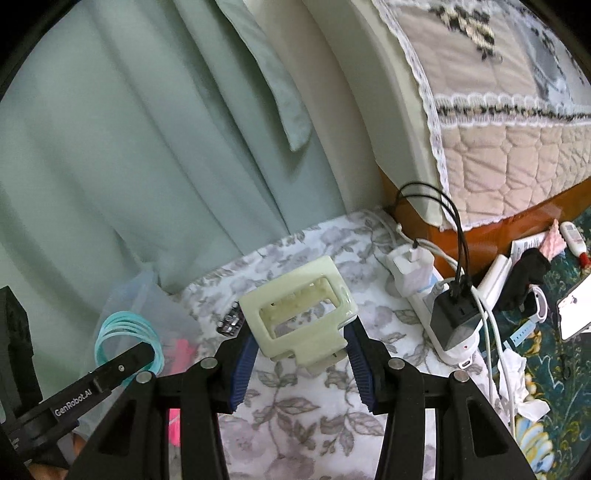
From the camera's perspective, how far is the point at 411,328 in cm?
25.7

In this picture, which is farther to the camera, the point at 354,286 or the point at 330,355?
the point at 354,286

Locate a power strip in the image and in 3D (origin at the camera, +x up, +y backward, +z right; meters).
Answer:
(464,353), at (-0.106, -0.191, 0.187)

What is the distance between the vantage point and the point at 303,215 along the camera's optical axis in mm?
446

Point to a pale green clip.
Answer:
(301,318)

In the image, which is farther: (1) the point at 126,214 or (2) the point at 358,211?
(2) the point at 358,211

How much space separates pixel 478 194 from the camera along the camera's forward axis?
0.676 ft

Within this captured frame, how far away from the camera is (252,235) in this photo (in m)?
0.449

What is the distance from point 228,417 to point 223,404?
0.281m

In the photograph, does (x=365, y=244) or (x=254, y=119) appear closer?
(x=254, y=119)

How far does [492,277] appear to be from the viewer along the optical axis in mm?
252

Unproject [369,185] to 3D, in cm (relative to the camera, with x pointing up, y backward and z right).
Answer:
(14.5, -41.2, 13.5)

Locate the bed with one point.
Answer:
(499, 129)

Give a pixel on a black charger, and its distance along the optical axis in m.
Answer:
(456, 318), 0.163 m

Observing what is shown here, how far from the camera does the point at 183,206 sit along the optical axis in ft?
1.295

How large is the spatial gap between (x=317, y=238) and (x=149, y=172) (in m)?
0.353

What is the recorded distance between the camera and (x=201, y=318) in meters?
0.432

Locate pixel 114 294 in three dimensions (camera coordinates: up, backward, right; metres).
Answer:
(-0.072, -0.353, -0.387)

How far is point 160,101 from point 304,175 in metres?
0.276

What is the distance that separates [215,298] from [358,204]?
35.9 centimetres

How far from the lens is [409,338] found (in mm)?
250
